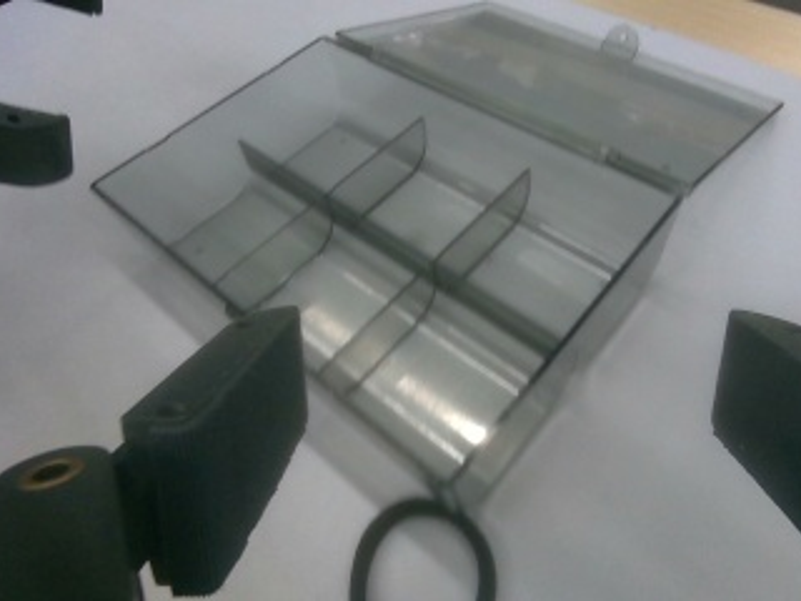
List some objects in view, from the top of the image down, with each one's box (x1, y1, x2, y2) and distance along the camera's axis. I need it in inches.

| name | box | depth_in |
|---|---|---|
| clear plastic compartment box | [95, 5, 778, 503] | 9.6 |
| black rubber ring | [350, 498, 496, 601] | 6.7 |

